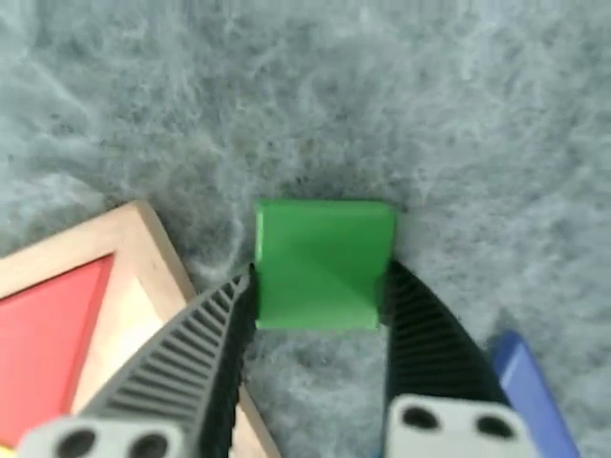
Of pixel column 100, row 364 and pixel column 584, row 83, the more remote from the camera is pixel column 100, row 364.
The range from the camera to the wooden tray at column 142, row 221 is 4 inches.
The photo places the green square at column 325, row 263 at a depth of 4 inches.
